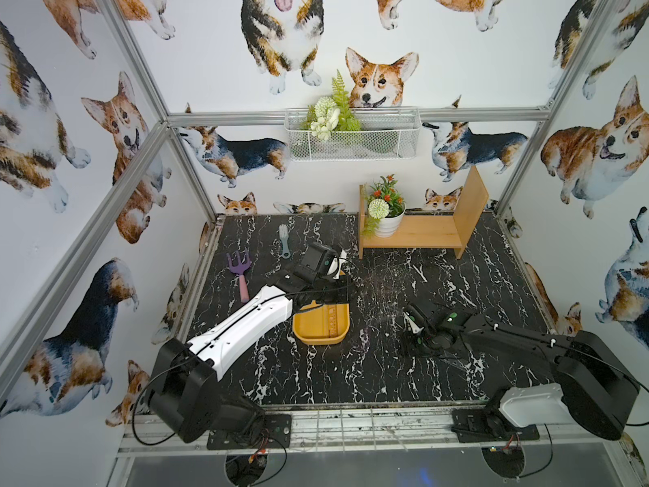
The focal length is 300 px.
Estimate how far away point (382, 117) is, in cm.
92.9
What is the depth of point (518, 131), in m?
1.018
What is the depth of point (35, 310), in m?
0.517
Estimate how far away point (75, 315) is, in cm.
61.2
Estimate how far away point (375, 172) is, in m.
1.126
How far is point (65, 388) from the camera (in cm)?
59.4
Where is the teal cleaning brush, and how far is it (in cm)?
(283, 230), 117.9 cm
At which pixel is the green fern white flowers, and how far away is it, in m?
(329, 115), 0.803 m
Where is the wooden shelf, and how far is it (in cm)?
(416, 231), 107.9 cm
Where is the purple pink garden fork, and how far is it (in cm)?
(240, 266), 108.1 cm
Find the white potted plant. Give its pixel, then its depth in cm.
(388, 225), 98.8 cm
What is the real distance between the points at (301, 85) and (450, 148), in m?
0.549
